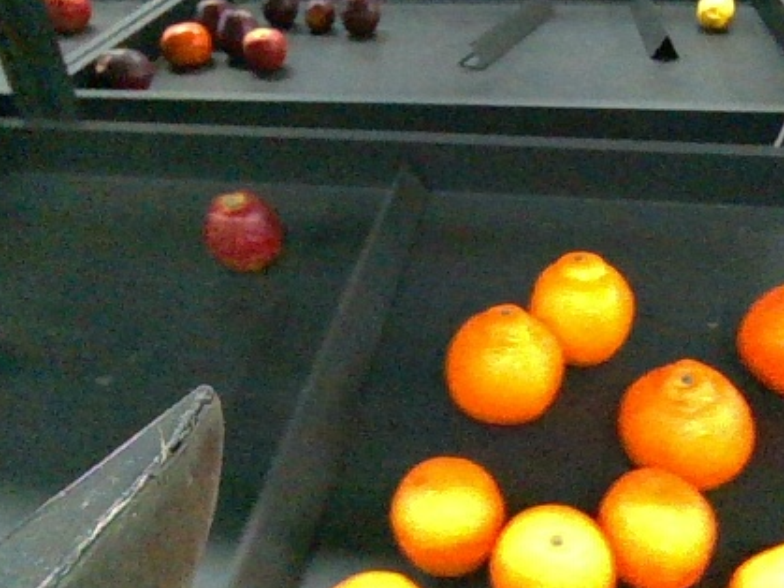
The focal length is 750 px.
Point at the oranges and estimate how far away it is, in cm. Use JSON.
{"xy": [685, 422], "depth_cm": 51.8}
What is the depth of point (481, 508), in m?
0.49
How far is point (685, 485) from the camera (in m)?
0.49
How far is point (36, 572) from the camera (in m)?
0.07
